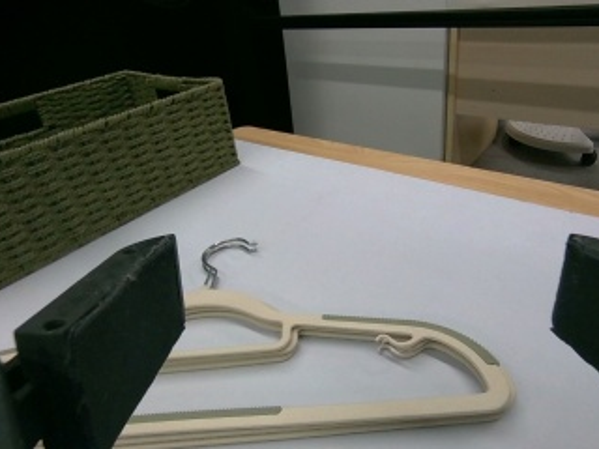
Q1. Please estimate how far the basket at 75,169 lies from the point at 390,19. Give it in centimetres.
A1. 99.4

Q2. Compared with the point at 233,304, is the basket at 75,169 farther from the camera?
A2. Yes

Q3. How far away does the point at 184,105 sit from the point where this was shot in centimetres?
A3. 51.1

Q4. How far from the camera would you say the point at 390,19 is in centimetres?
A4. 112.9

